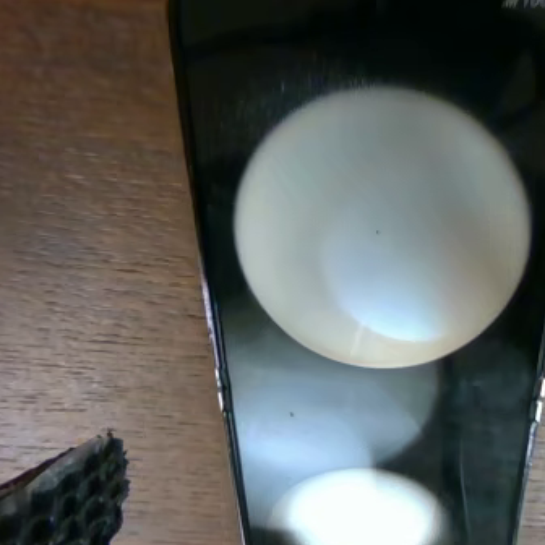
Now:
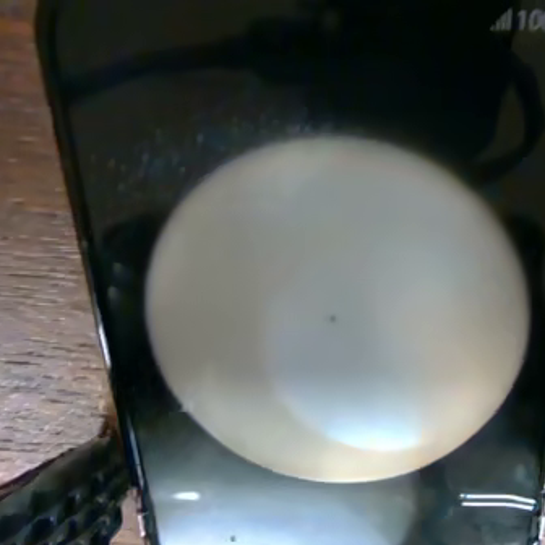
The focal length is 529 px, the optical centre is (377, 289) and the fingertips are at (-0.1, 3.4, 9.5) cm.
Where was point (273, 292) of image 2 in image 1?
[334, 209]
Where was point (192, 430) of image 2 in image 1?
[264, 322]
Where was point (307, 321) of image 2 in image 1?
[359, 232]
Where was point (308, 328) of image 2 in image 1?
[360, 238]
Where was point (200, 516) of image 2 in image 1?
[266, 394]
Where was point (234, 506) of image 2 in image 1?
[292, 386]
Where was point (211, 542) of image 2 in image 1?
[275, 417]
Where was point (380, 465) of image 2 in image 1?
[409, 353]
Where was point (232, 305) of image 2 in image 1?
[302, 220]
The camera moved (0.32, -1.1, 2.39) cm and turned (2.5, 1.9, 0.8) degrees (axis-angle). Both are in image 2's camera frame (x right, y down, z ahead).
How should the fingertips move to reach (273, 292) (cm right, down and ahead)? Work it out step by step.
Match in image 1: (334, 209)
Lens distortion: small
Corrected for the turn = (334, 209) rotated by (-2.5, -1.9, -0.8) degrees = (316, 233)
Parallax in y = 233 - 292 = -59 px
Pixels from centre = 233 - 289 = -56 px
Depth = (focal length × move down - pixels from centre × move ahead) / parallax = (529 × (-1.1) - (-56) × 2.39) / (-59) = (-581.9 - (-133.84)) / (-59) = -448.06 / (-59) = 7.6 cm
Right of the camera = (x - centre x) × depth / focal length = (273 - 377) × 7.6 / 529 = -1.5 cm
Down from the camera = (y - centre y) × depth / focal length = (292 - 289) × 7.6 / 529 = 0.0 cm
From the fingertips = (right, down, depth) - fingertips = (-1.5, 0.0, 7.6) - (-0.1, 3.4, 9.5) = (-1.4, -3.4, -1.9) cm
Is that point where the fingertips would close? no
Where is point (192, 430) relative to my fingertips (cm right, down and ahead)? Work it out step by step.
Match in image 1: (264, 322)
Lens distortion: small
Corrected for the turn = (264, 322) rotated by (-2.5, -1.9, -0.8) degrees = (246, 347)
Parallax in y = 347 - 430 = -83 px
Pixels from centre = 347 - 289 = 58 px
Depth = (focal length × move down - pixels from centre × move ahead) / parallax = (529 × (-1.1) - 58 × 2.39) / (-83) = (-581.9 - 138.62) / (-83) = -720.52 / (-83) = 8.7 cm
Right of the camera = (x - centre x) × depth / focal length = (192 - 377) × 8.7 / 529 = -3.0 cm
Down from the camera = (y - centre y) × depth / focal length = (430 - 289) × 8.7 / 529 = 2.3 cm
From the fingertips = (right, down, depth) - fingertips = (-3.0, 2.3, 8.7) - (-0.1, 3.4, 9.5) = (-2.9, -1.1, -0.8) cm
Is that point where the fingertips would close? maybe
